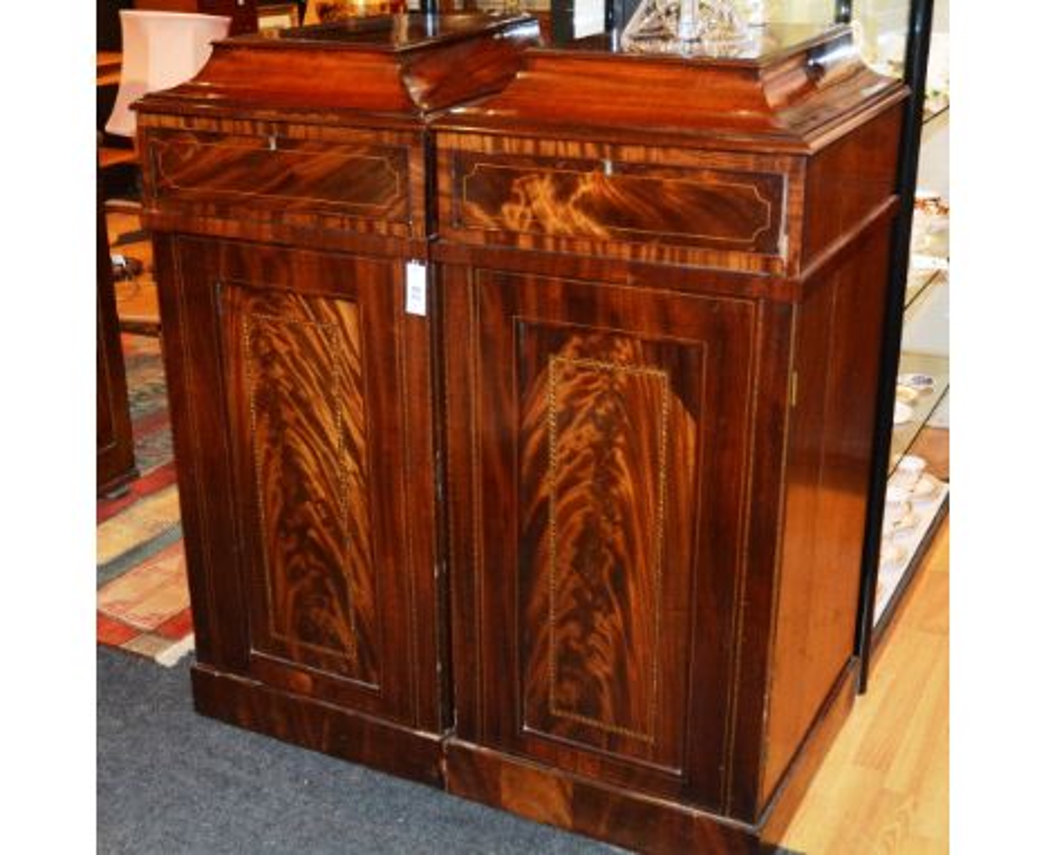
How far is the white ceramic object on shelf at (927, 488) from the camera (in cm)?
320.7
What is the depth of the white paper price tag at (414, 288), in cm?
190.7
